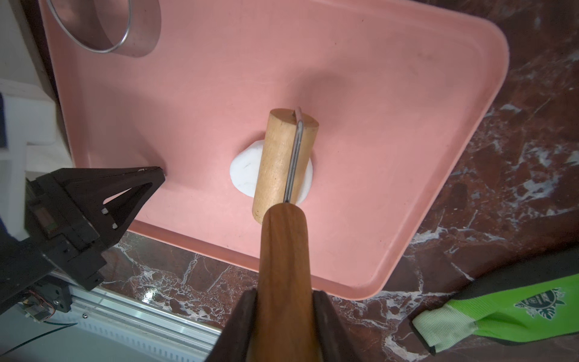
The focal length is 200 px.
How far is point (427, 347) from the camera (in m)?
0.240
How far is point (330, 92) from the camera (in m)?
0.179
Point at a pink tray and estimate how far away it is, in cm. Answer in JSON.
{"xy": [376, 93], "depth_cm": 17.4}
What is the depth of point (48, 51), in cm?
20.6
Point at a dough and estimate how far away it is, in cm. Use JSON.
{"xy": [242, 173], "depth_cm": 20.3}
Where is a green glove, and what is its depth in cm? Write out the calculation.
Pixel: (516, 313)
Opposite edges: (491, 271), (512, 343)
Apparent size = √((512 − 491)² + (343 − 271)²) = 75 px
Actual size ≈ 8.7 cm
Distance = focal length × actual size ÷ apparent size = 200 × 8.7 ÷ 75 = 23.2 cm
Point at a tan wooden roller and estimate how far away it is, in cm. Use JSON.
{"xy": [277, 160], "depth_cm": 15.0}
